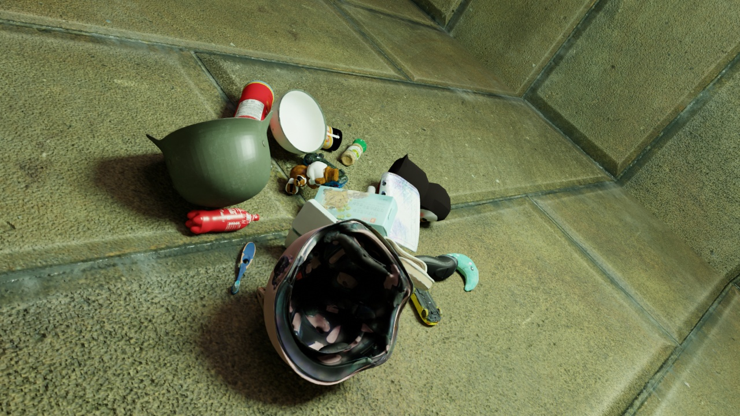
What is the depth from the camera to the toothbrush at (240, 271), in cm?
92.7
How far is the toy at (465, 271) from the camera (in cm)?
127.0
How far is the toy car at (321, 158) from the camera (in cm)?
126.5
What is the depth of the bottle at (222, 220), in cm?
96.8
